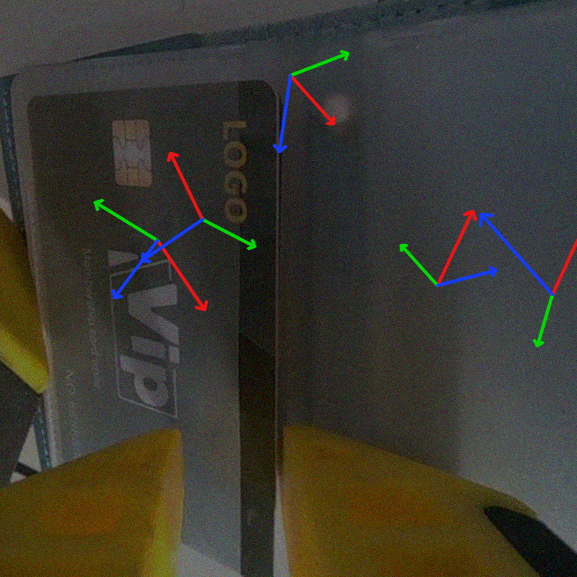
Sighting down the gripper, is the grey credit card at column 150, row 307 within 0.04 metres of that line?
yep
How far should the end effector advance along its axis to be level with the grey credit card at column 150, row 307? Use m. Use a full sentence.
The approach-axis offset between the TCP and the grey credit card at column 150, row 307 is 0.013 metres.
